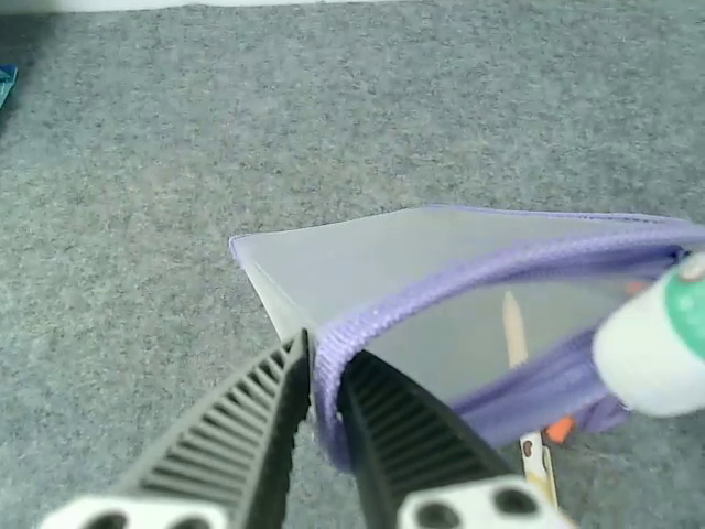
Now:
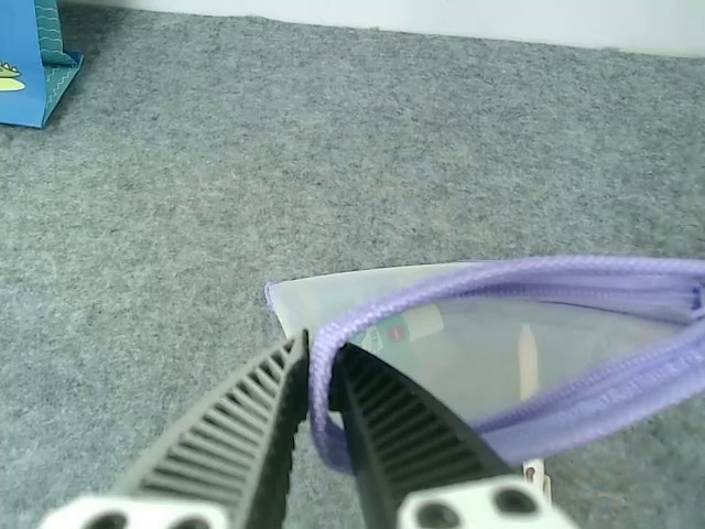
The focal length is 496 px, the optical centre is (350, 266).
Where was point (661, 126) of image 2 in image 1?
[628, 67]
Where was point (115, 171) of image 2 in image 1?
[63, 185]
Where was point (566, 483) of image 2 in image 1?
[567, 450]
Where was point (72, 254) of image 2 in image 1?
[26, 278]
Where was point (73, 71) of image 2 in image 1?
[8, 85]
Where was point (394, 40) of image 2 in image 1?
[343, 11]
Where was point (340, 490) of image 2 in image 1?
[333, 491]
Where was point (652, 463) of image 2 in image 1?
[653, 419]
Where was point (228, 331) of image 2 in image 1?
[199, 338]
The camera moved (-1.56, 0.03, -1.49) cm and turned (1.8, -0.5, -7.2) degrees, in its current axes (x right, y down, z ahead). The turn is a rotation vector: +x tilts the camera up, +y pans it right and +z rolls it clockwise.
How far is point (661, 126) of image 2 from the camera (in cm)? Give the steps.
Match in image 1: (628, 67)
Lens distortion: small
With the camera's turn undone = (628, 67) rotated by (-1.8, 0.5, 7.2) degrees = (652, 120)
Disparity in x = 652 - 661 = -9 px, too small to triangulate
Depth by eye: about 41.1 cm
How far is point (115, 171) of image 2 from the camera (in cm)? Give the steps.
Match in image 1: (63, 185)
Lens distortion: small
With the camera's turn undone = (63, 185) rotated by (-1.8, 0.5, 7.2) degrees = (82, 167)
Disparity in x = 82 - 115 = -33 px
Pixels from centre = 82 - 350 = -268 px
Depth = (focal length * move right - pixels from centre * move ahead) / disparity = (496 * (-1.56) - (-268) * (-1.49)) / (-33) = (-773.76 - 399.32) / (-33) = -1173.08 / (-33) = 35.5 cm
